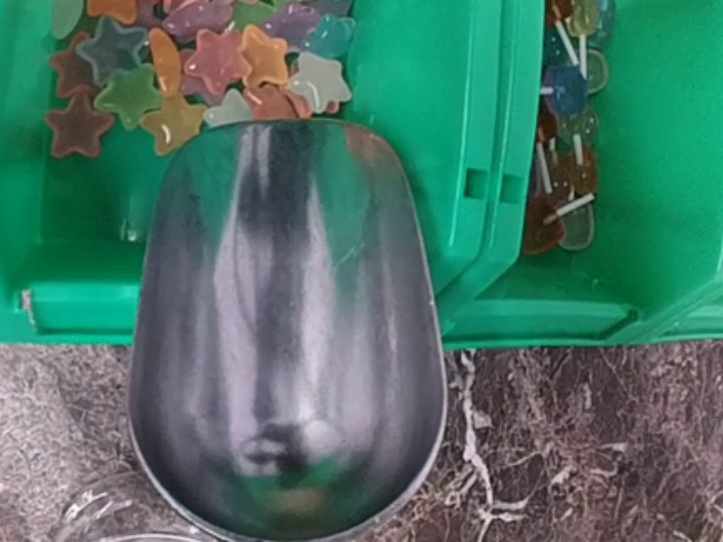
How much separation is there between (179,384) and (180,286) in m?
0.019

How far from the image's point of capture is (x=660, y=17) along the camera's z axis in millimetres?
199

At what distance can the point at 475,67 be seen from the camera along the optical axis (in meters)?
0.126

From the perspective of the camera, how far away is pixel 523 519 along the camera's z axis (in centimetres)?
28.7

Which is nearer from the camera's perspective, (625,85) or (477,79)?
(477,79)

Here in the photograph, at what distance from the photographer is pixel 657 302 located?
8.15 inches

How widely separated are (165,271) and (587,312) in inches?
6.30

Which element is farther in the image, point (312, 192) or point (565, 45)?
point (565, 45)

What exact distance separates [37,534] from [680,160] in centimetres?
30.1

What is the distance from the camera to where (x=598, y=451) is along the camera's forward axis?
11.74 inches

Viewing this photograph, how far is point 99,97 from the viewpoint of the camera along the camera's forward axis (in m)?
0.152

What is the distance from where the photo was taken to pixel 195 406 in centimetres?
9.3

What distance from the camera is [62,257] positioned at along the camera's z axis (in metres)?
0.145

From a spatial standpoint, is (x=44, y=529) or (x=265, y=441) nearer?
(x=265, y=441)

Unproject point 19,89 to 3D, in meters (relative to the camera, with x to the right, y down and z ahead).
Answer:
(-0.080, -0.044, 0.114)

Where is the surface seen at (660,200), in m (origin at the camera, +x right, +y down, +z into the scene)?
(0.119, -0.028, 0.205)

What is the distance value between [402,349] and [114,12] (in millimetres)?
128

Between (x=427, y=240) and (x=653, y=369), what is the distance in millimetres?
234

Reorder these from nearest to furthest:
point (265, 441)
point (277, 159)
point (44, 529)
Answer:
point (265, 441), point (277, 159), point (44, 529)

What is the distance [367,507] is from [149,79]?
0.134 meters

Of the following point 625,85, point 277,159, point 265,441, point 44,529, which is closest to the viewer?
point 265,441

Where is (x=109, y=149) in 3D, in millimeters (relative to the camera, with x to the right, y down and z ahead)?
(-77, -38, 161)

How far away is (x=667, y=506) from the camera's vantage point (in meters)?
0.341
